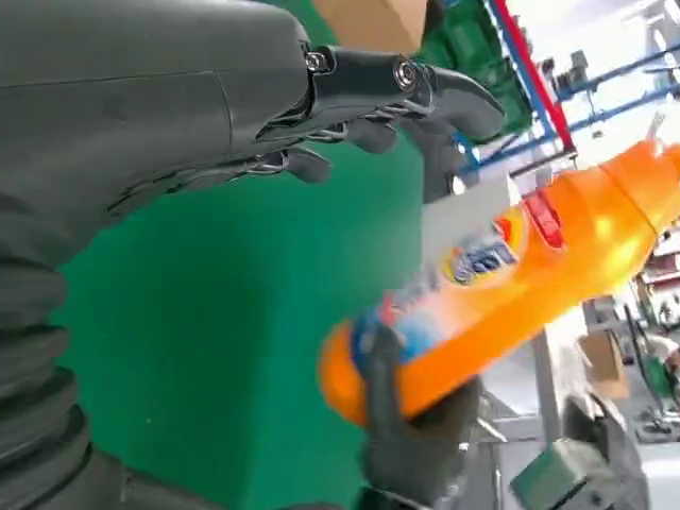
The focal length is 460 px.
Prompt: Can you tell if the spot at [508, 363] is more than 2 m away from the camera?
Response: no

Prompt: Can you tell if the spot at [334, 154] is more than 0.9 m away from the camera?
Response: no

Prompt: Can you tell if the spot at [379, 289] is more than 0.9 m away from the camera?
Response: no

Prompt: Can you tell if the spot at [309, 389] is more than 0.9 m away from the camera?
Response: no

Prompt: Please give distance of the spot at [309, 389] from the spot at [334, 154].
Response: ~35.9 cm

